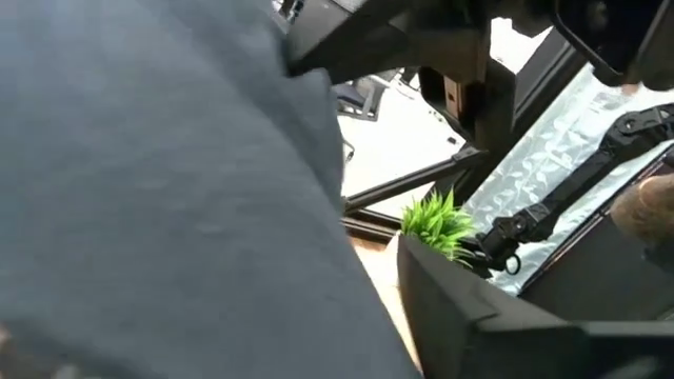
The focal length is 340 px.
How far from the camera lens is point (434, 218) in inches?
19.88

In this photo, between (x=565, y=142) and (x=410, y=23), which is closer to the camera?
(x=410, y=23)

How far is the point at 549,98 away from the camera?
52.3 cm

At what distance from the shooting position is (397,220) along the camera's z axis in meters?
0.694

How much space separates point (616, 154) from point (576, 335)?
75.9 cm

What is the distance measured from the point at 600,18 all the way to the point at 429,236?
16.39 inches

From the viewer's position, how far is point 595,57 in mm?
116

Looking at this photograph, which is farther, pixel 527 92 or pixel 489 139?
pixel 527 92

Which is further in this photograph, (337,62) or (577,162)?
(577,162)

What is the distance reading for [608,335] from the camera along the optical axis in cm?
3.5

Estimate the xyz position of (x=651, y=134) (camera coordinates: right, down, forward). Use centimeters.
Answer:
(54.8, -10.2, 59.3)

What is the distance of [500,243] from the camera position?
0.780m

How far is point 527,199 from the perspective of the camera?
7.655 ft

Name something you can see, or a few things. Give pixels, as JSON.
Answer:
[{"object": "cloth", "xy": [316, 263]}]

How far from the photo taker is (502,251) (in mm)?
782

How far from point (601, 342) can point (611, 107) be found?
2.533 meters

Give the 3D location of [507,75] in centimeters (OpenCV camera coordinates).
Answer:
(8.1, -5.7, 16.4)

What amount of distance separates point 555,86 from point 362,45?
51.1 cm
